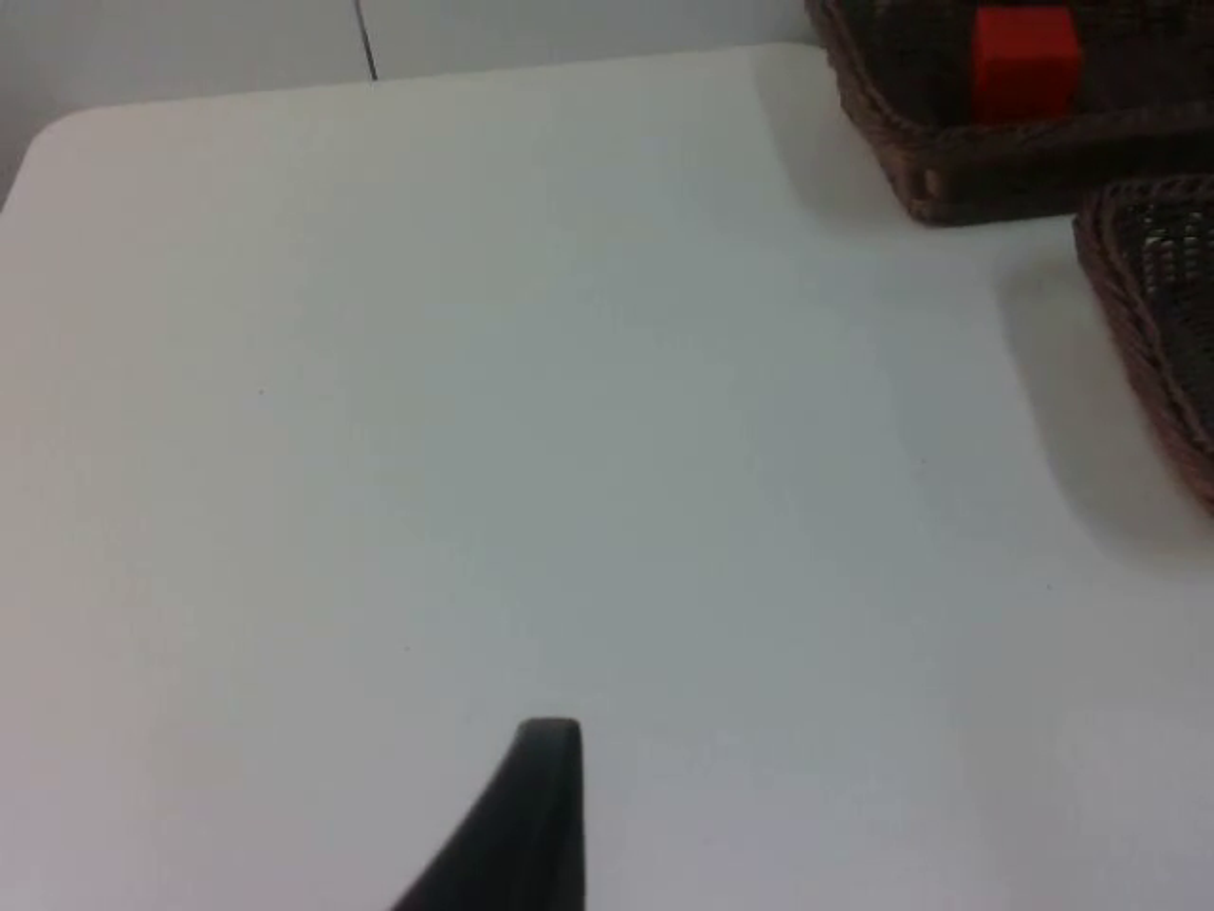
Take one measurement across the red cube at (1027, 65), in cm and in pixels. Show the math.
True size ≈ 5.3 cm
Endpoints: (974, 65), (1080, 65)
Size in pixels = 1080 - 974 = 106 px
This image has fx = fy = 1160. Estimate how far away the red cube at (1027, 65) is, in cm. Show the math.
Depth = focal length × true size / size in pixels = 1160 × 5.3 / 106 = 58.0 cm
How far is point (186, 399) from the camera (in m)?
0.56
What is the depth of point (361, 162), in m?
0.69
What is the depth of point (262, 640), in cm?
47.2
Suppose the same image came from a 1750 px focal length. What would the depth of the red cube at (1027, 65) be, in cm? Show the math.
Depth = focal length × true size / size in pixels = 1750 × 5.3 / 106 = 87.5 cm
